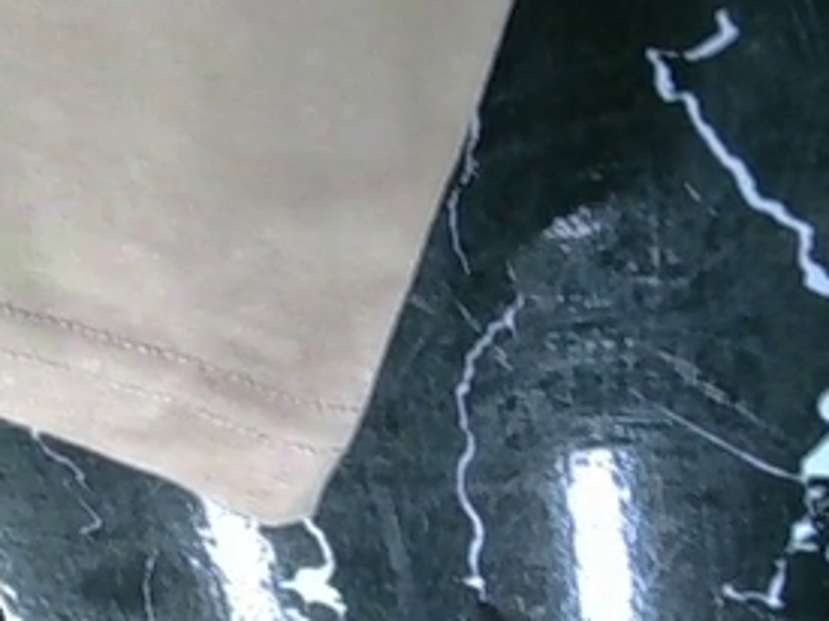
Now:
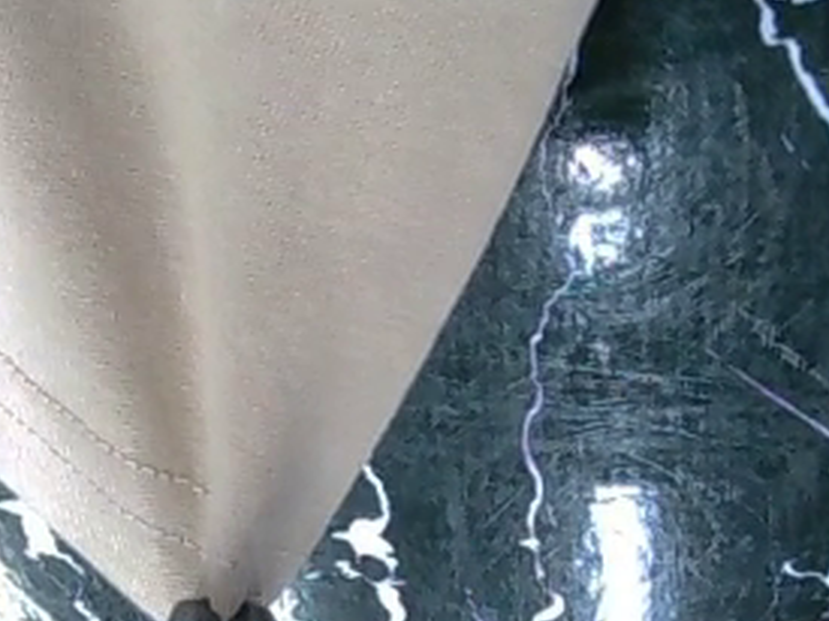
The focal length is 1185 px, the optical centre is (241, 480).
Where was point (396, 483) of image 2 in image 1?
[336, 533]
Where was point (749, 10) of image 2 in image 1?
[643, 67]
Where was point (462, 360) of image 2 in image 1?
[391, 414]
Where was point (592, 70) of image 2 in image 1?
[495, 132]
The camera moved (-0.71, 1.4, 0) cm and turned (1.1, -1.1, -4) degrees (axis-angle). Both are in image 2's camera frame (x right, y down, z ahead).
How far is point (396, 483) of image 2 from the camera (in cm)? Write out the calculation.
Match in image 1: (336, 533)
Lens distortion: small
With the camera's turn undone = (336, 533) rotated by (-1.1, 1.1, 4) degrees = (354, 563)
Parallax in y = 563 - 483 = 80 px
Pixels from centre = 563 - 480 = 83 px
Depth = (focal length × move down - pixels from centre × move ahead) / parallax = (1185 × 1.4 - 83 × 0) / 80 = (1659 - 0) / 80 = 1659 / 80 = 20.7 cm
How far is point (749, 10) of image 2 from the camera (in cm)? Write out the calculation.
Match in image 1: (643, 67)
Lens distortion: small
With the camera's turn undone = (643, 67) rotated by (-1.1, 1.1, 4) degrees = (693, 119)
Parallax in y = 119 - 10 = 109 px
Pixels from centre = 119 - 480 = -361 px
Depth = (focal length × move down - pixels from centre × move ahead) / parallax = (1185 × 1.4 - (-361) × 0) / 109 = (1659 - 0) / 109 = 1659 / 109 = 15.2 cm
